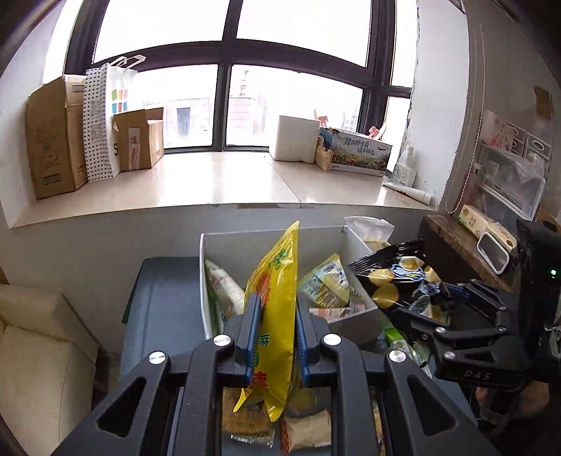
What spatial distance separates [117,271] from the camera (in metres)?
0.447

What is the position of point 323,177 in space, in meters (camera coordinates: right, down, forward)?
(0.154, -0.218, 0.681)

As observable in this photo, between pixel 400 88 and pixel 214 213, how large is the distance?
3.232 feet

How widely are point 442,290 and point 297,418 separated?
23.9 centimetres

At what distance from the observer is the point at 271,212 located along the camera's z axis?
0.473 metres

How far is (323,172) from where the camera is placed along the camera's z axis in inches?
28.45

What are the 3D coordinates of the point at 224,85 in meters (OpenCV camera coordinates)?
(-0.219, -0.659, 0.702)

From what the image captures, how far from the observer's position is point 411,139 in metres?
0.688

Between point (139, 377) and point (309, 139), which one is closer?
point (139, 377)

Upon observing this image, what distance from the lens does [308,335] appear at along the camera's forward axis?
80mm

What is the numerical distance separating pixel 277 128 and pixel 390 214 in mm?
493

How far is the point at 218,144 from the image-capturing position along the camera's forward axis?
0.850 meters

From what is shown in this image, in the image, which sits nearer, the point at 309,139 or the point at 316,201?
the point at 316,201

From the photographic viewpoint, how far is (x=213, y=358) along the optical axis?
65 mm

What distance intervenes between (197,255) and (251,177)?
26.7cm

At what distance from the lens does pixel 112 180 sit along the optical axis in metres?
0.516

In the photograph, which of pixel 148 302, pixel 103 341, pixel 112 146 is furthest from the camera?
pixel 103 341
